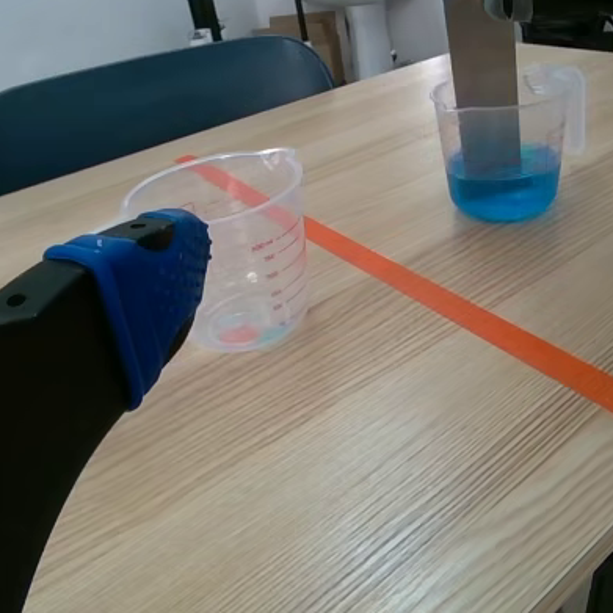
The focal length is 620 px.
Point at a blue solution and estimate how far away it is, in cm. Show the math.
Position in the image: (518, 193)
Edges: (450, 190), (558, 180)
Size in pixels = √((558 - 450)² + (190 - 180)²) = 108 px
Actual size ≈ 7.3 cm
Depth = focal length × actual size / size in pixels = 620 × 7.3 / 108 = 41.9 cm
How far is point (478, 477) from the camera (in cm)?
24.6
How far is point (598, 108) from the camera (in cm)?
61.8
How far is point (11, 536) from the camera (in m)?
0.07
